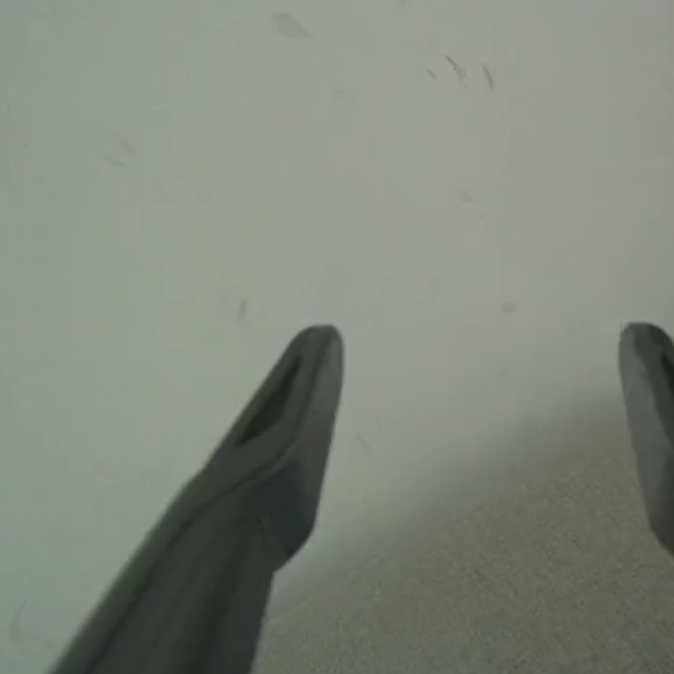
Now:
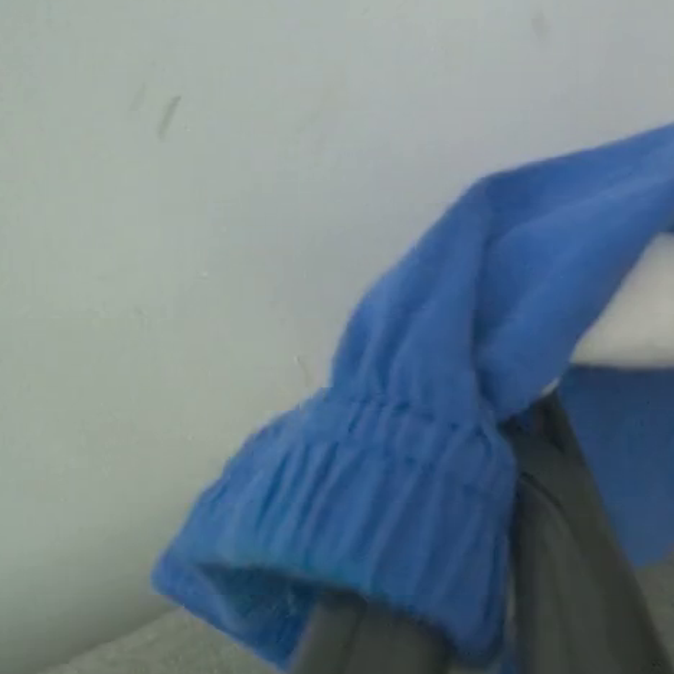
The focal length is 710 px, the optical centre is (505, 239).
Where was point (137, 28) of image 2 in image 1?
[188, 278]
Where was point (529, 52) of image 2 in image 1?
[444, 227]
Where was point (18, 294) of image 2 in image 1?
[145, 438]
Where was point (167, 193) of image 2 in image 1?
[223, 364]
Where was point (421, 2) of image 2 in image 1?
[357, 219]
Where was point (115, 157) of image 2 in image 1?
[188, 350]
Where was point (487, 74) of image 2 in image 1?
[418, 247]
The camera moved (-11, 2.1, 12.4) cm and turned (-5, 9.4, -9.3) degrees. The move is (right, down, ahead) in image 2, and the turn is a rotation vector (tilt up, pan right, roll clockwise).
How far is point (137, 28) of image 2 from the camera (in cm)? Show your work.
Same point in image 1: (188, 278)
Lens distortion: small
With the camera's turn undone = (188, 278) rotated by (5, -9.4, 9.3) degrees = (38, 150)
Parallax in y = 150 - 28 = 122 px
Pixels from centre = 150 - 239 = -89 px
Depth = (focal length * move down - pixels from centre * move ahead) / parallax = (710 * 2.1 - (-89) * 12.4) / 122 = (1491 - (-1103.6)) / 122 = 2594.6 / 122 = 21.3 cm
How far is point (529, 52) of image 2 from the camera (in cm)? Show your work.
Same point in image 1: (444, 227)
Lens distortion: small
With the camera's turn undone = (444, 227) rotated by (5, -9.4, 9.3) degrees = (332, 144)
Parallax in x = 332 - 529 = -197 px
Pixels from centre = 332 - 505 = -173 px
Depth = (focal length * move right - pixels from centre * move ahead) / parallax = (710 * (-11) - (-173) * 12.4) / (-197) = (-7810 - (-2145.2)) / (-197) = -5664.8 / (-197) = 28.8 cm
